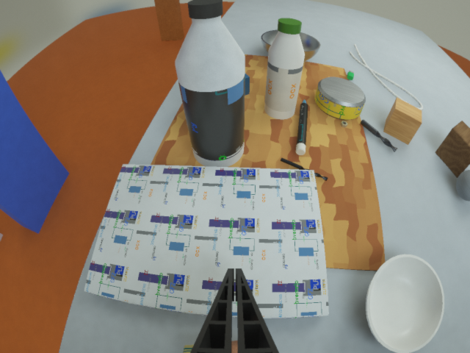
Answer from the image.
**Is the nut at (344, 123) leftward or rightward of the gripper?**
right

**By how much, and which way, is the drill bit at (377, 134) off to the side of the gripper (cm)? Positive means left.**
-22

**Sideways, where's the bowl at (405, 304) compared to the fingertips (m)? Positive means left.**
-0.18

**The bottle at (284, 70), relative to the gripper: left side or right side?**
right

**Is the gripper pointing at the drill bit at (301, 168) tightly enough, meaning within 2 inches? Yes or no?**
no

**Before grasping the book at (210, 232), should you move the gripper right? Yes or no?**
no

